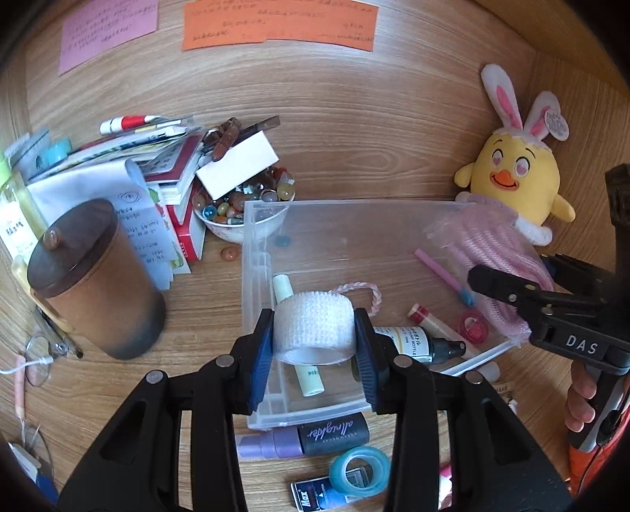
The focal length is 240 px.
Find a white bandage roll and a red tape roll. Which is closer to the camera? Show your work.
White bandage roll: at (313, 332), depth ≈ 9.2 cm
Red tape roll: at (473, 327), depth ≈ 18.9 cm
Compare the depths: 9.2 < 18.9
Answer: white bandage roll
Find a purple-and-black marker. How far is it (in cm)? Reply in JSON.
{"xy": [307, 437], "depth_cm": 11.8}
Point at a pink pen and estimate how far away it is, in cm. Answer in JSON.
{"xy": [443, 276], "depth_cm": 23.8}
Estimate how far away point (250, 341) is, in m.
0.088
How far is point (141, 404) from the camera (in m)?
0.049
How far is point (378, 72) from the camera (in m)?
0.217
